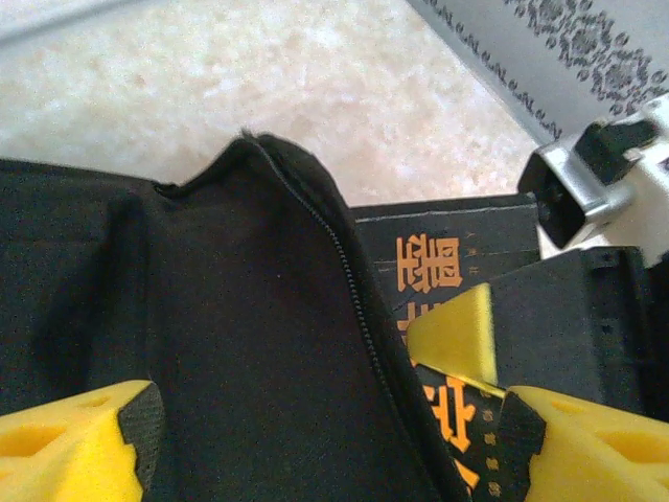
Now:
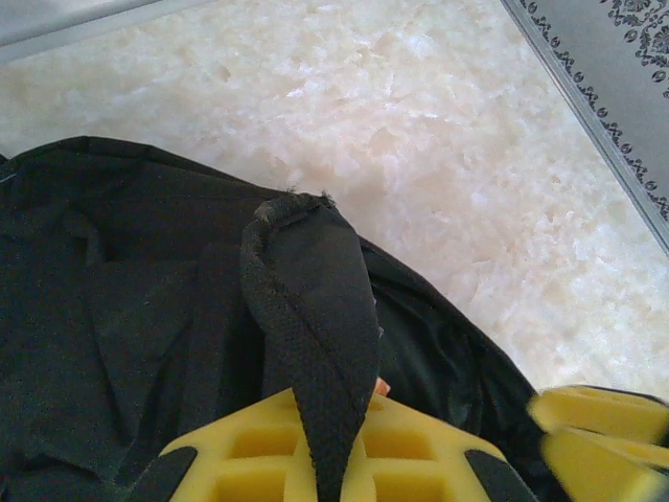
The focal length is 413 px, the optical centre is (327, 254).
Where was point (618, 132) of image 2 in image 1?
[530, 101]
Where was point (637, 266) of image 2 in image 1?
hidden
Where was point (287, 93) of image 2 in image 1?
[204, 93]
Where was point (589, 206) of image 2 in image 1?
[510, 166]
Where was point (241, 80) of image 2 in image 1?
[157, 85]
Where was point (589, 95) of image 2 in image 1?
[498, 71]
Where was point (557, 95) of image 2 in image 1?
[465, 71]
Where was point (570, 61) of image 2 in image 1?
[475, 42]
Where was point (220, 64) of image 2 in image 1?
[134, 73]
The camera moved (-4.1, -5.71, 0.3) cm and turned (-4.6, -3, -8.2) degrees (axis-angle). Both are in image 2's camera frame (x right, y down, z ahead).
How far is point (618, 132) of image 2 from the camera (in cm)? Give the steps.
In image 1: (530, 101)
Lens distortion: small
With the camera's turn undone = (530, 101) rotated by (4.6, 3, 8.2) degrees = (588, 91)
Shift in y = 91 - 132 = -41 px
Pixels from centre = 91 - 254 = -163 px
Depth = (focal length * move down - pixels from centre * move ahead) / shift = (413 * (-5.71) - (-163) * 0.3) / (-41) = (-2358.23 - (-48.9)) / (-41) = -2309.33 / (-41) = 56.3 cm
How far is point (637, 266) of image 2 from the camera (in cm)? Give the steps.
In image 1: hidden, so can't triangulate
Depth by eye: about 47.7 cm
